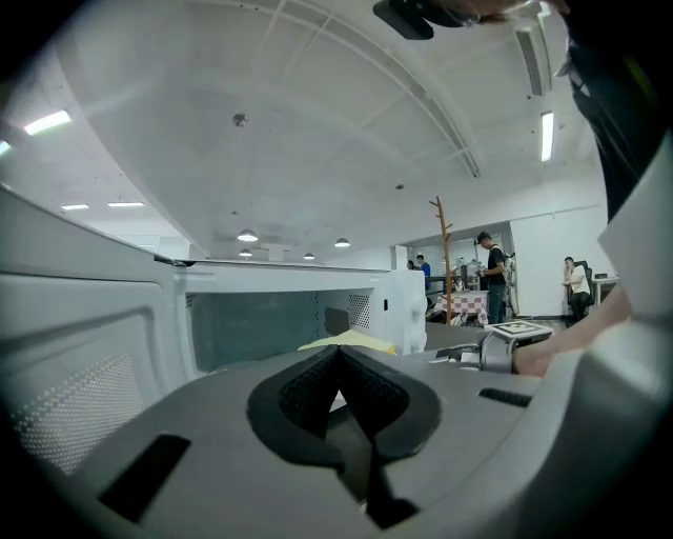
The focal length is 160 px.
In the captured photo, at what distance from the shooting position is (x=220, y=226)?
4.602 meters

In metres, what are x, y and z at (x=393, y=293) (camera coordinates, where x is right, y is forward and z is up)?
(0.113, 0.300, -0.046)

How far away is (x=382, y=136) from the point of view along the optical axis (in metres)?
2.366

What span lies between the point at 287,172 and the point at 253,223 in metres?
2.675

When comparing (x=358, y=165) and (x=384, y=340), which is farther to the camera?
(x=358, y=165)

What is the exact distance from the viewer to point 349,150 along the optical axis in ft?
8.882

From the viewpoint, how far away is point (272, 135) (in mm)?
2176

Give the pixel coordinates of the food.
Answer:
(352, 339)

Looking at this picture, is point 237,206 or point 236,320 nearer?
point 236,320

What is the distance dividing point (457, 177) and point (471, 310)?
3.588 metres

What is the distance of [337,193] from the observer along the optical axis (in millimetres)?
4100

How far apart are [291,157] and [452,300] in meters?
3.733

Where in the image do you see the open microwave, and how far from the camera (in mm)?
(283, 316), 424 mm

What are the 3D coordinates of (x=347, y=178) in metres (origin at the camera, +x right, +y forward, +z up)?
(0.280, 3.545, 2.204)

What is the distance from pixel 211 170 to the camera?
2535 millimetres

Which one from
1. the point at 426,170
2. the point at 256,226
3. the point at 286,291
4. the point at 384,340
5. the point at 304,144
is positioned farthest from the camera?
the point at 256,226

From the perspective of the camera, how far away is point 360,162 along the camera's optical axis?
10.050ft

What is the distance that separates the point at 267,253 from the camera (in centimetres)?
639.6

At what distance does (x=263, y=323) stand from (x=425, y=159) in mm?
4115
